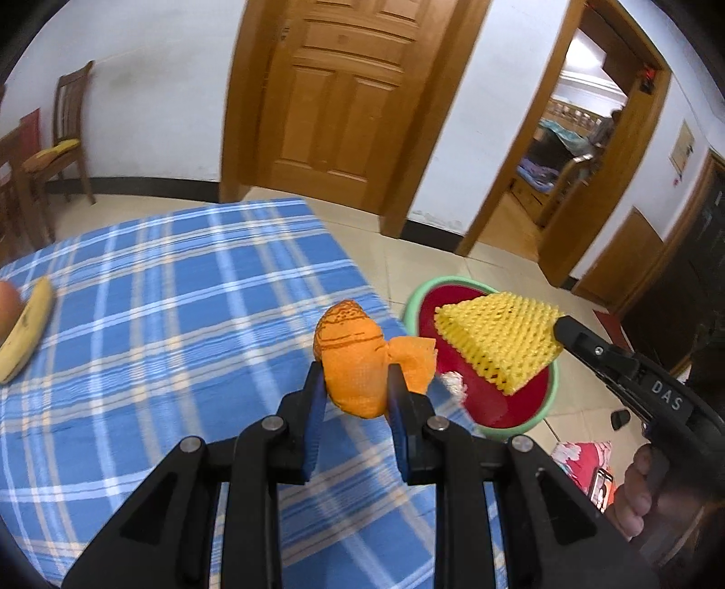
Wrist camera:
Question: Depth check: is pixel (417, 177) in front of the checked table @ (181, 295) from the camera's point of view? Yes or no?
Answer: No

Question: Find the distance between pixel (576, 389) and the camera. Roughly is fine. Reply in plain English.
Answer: Depth: 1038 mm.

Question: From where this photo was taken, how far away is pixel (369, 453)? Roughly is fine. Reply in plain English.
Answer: Around 184 mm.

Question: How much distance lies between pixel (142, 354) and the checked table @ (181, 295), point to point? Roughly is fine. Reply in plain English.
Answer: About 74 mm, straight-line.

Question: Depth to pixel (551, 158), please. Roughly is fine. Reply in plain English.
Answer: Roughly 3021 mm from the viewpoint.

